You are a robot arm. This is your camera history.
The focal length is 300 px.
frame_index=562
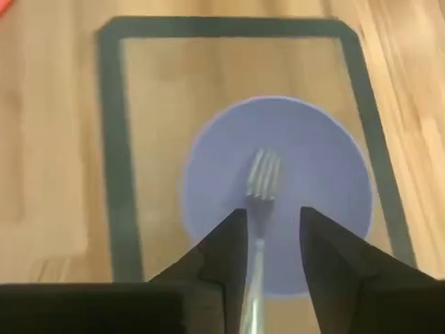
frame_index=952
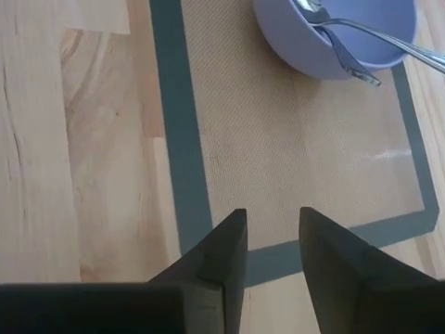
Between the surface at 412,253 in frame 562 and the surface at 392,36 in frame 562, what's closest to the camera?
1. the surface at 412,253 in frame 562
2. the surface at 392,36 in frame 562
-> 1. the surface at 412,253 in frame 562
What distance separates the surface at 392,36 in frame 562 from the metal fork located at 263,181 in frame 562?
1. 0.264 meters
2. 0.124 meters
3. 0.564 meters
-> 1. 0.264 meters
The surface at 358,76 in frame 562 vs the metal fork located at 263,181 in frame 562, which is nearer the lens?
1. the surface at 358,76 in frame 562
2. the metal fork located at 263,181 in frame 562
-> 2. the metal fork located at 263,181 in frame 562
